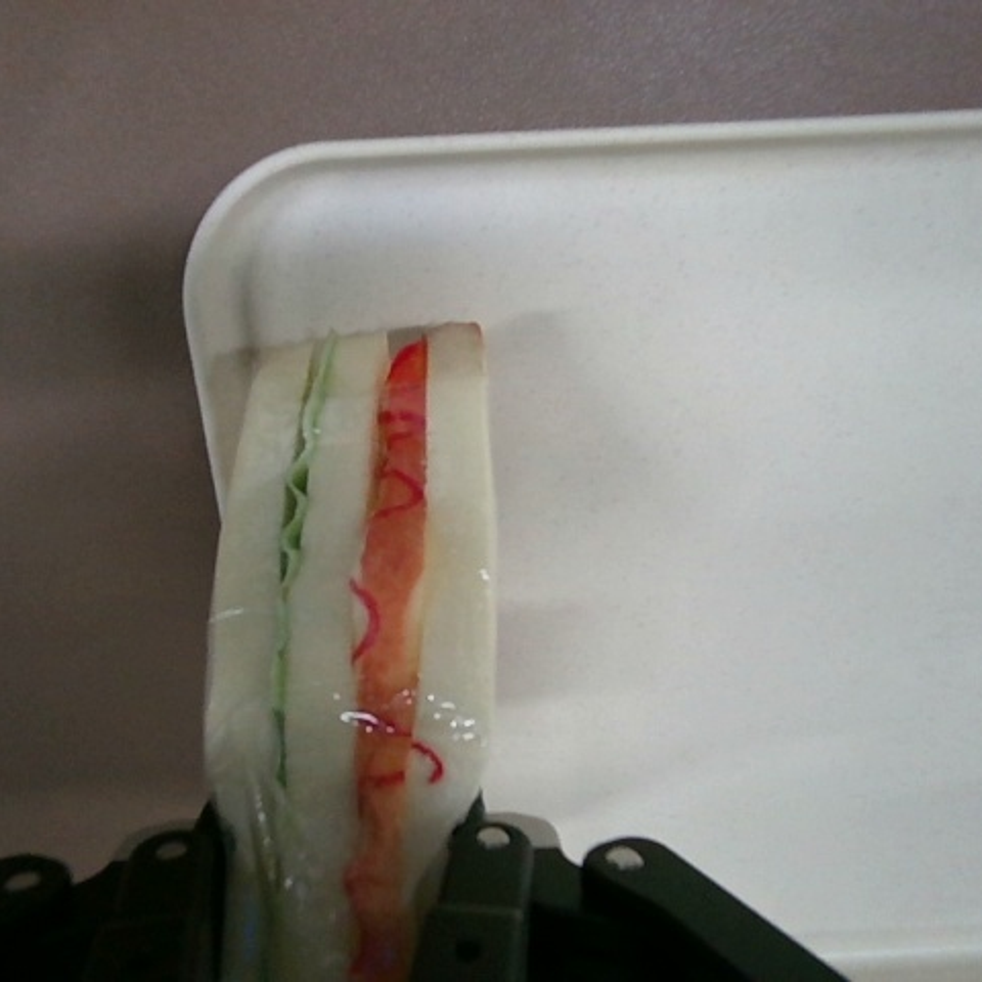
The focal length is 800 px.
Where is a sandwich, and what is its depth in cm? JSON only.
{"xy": [348, 614], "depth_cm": 12.0}
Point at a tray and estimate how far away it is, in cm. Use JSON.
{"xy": [786, 514], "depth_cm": 20.1}
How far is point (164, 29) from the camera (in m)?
0.162
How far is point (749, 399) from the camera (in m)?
0.190
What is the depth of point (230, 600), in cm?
12.4
